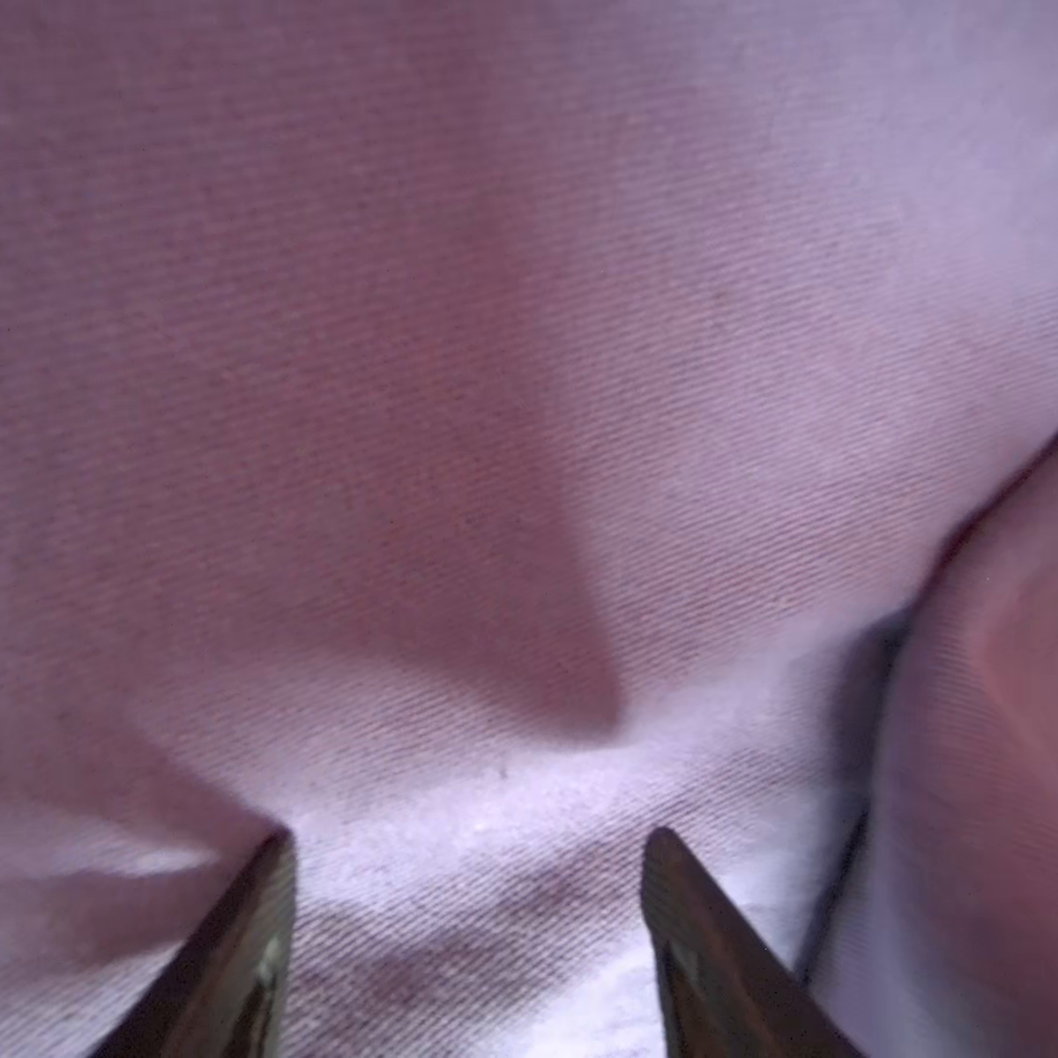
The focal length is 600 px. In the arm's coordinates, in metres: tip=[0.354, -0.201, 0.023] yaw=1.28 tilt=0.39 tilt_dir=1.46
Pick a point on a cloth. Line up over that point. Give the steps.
Cloth: pixel (355, 424)
Spot straight below the gripper: (448, 829)
Offset right in the picture ≈ -0.010 m
Offset up in the picture ≈ 0.065 m
Picture right, in the arm's axes = (cos(yaw), sin(yaw)) = (cos(1.28), sin(1.28)) = (0.287, 0.958)
Picture up, in the arm's axes = (-sin(yaw), cos(yaw)) = (-0.958, 0.287)
Move = offset right × picture right + offset up × picture up = -0.010 × (0.287, 0.958) + 0.065 × (-0.958, 0.287) = (-0.065, 0.009) m
New position = tip + move = (0.354, -0.201) + (-0.065, 0.009) = (0.289, -0.192) m
Length of the move = √((-0.065)² + 0.009²) = 0.066 m
Lined up before moving (within 0.02 m)? 0.066 ≥ 0.02, so no
